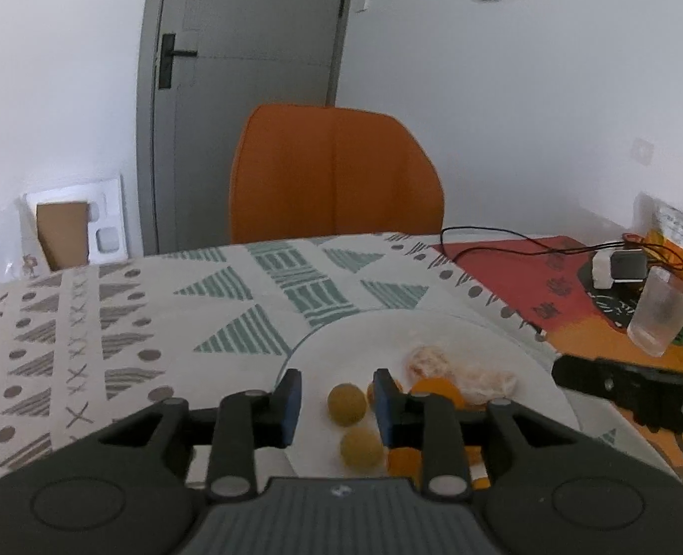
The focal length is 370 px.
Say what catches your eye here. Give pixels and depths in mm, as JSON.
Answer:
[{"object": "white plate", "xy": [324, 356], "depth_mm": 251}, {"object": "patterned cloth", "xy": [95, 316], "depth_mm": 286}]

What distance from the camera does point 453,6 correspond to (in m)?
0.920

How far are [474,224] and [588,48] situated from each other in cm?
62.5

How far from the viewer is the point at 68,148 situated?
3.719 ft

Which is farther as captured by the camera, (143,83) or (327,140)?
(143,83)

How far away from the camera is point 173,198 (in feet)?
4.826

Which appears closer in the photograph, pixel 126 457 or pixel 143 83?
pixel 126 457

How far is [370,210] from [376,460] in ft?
2.118

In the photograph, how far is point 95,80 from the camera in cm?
106.7

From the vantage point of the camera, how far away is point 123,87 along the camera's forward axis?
1144 millimetres

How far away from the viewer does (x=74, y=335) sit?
259 mm

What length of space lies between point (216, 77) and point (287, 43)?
1.139ft

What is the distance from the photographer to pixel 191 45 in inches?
46.87

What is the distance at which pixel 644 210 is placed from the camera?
591 mm

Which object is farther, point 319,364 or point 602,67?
point 602,67

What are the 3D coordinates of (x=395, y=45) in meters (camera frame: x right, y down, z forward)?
(0.202, -0.885, 1.201)

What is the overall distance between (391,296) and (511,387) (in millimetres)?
168

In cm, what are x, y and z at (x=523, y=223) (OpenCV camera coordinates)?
(48.8, -14.7, 90.3)
